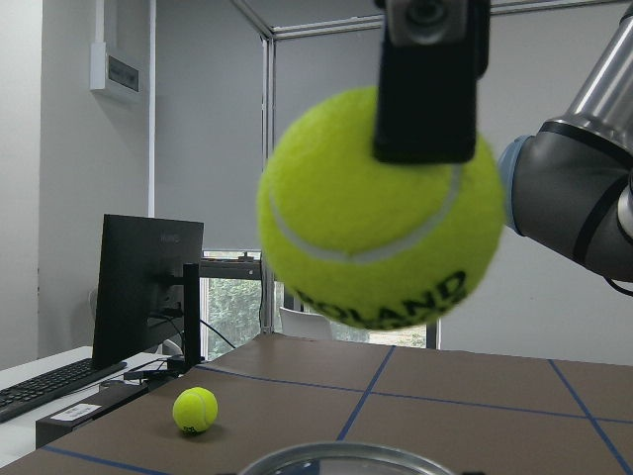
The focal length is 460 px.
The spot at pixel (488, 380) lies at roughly 1.00 m from the camera.
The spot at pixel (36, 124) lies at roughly 2.09 m from the camera.
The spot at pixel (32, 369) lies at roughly 1.35 m from the camera.
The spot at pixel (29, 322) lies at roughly 2.09 m from the camera.
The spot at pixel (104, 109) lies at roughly 2.47 m from the camera.
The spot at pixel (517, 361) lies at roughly 1.16 m from the camera.
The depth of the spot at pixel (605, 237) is 0.38 m.
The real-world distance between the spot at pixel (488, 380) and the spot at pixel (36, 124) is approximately 2.15 m.
